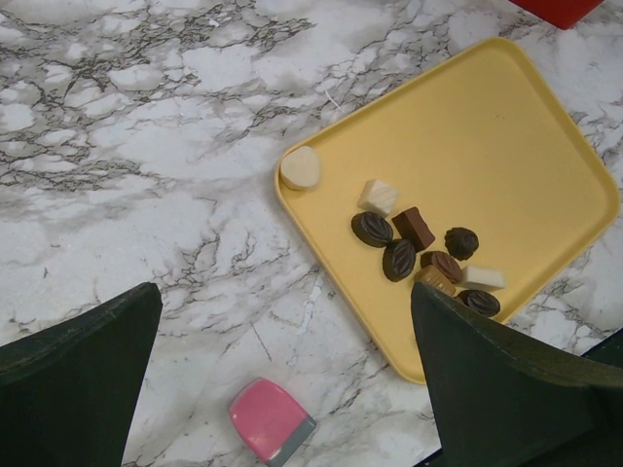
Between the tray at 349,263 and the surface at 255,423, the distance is 5.5 inches.
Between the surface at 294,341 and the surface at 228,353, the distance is 2.0 inches.
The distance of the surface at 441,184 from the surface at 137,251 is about 10.3 inches.
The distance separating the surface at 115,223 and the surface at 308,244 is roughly 5.7 inches.
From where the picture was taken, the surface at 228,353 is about 12.0 inches away.
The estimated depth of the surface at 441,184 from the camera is 15.0 inches.
